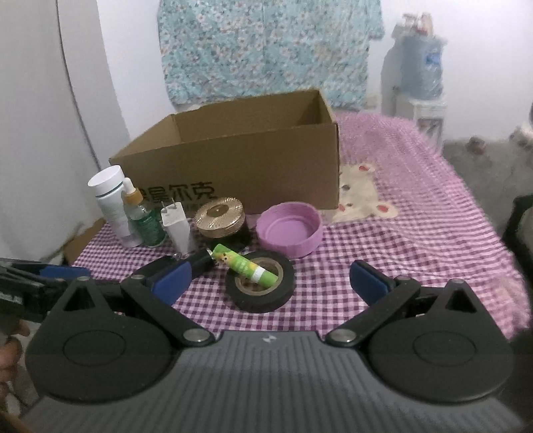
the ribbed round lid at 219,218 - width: 6 cm
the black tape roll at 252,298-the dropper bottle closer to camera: the black tape roll
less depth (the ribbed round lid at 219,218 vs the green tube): the green tube
